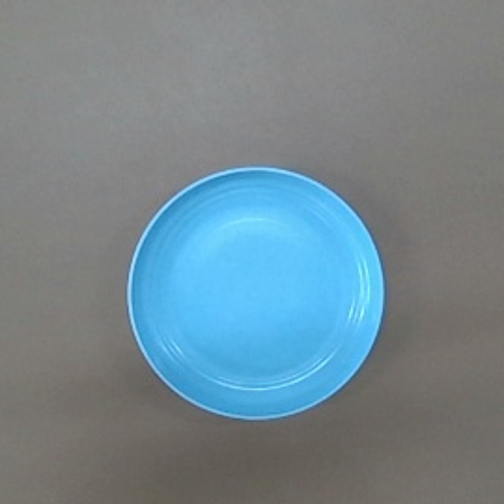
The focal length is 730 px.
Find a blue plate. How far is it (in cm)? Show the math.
Pixel: (256, 294)
Endpoints: (127, 293), (385, 293)
Apparent size = 385 − 127 = 258 px
Real size ≈ 19.8 cm
Depth = focal length × real size / apparent size = 730 × 19.8 / 258 = 56.0 cm
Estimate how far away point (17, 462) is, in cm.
59.4
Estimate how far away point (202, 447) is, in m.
0.598
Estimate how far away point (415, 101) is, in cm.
56.4
